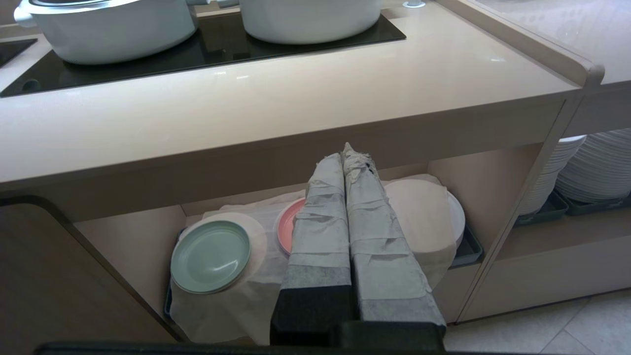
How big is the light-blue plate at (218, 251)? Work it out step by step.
Physical span ≈ 19.4 cm
Edges: (174, 281), (246, 233)
Span in the image = √((246 - 174)² + (281 - 233)²) = 87 px
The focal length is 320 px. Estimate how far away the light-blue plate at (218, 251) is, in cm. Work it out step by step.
Depth = focal length · physical span / span in the image = 320 · 19.4 / 87 = 71.4 cm
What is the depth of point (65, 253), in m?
0.49
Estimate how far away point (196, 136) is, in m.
0.43
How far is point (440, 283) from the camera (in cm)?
82.7
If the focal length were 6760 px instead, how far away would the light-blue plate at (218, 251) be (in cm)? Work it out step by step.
Depth = focal length · physical span / span in the image = 6760 · 19.4 / 87 = 1507.4 cm
